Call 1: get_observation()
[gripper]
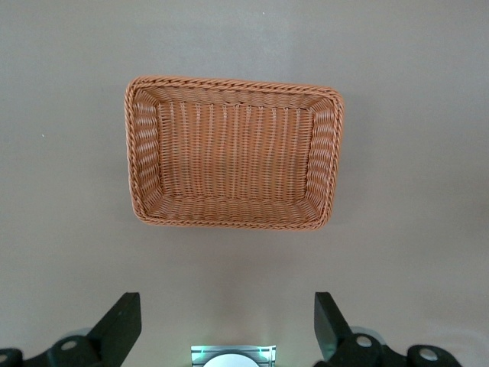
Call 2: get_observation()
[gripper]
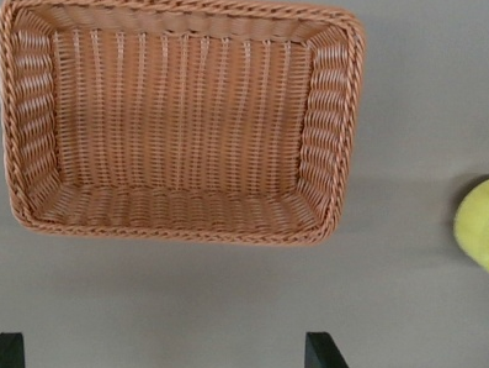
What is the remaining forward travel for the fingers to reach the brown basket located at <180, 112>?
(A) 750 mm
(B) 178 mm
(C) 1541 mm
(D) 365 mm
(D)
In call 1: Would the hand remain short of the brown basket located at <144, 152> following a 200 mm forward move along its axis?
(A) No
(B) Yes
(B)
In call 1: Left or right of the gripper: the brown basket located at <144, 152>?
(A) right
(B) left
(B)
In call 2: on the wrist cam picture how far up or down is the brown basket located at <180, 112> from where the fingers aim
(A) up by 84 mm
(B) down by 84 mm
(A)
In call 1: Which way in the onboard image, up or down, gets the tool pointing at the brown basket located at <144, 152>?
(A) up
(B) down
(A)
